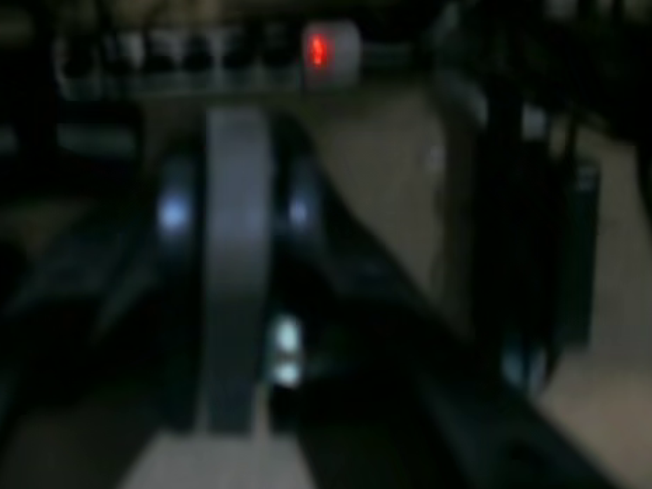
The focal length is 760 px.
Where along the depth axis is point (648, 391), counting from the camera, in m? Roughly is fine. The camera sees point (648, 391) at a depth of 0.92 meters.
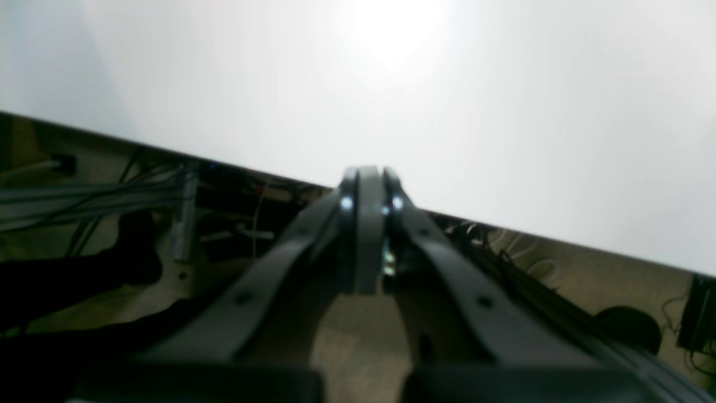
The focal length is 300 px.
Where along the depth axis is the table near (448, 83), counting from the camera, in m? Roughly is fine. The camera sees the table near (448, 83) at a depth of 0.16 meters.
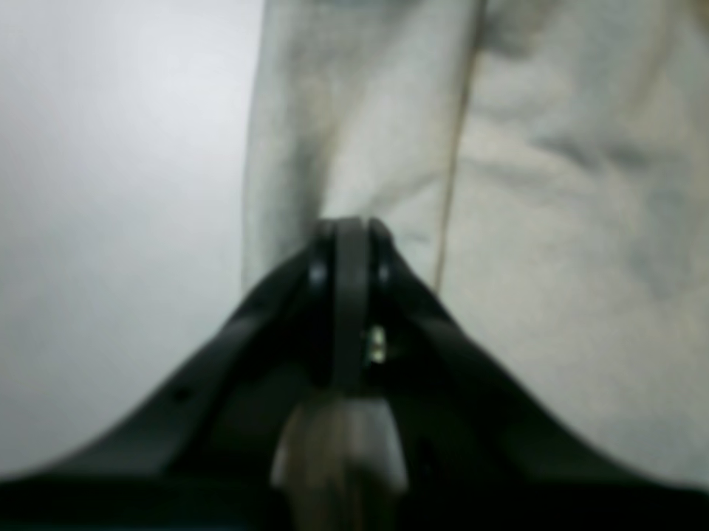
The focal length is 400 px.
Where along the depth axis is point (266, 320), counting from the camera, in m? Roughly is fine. The camera sees point (266, 320) at a depth of 0.08 meters.
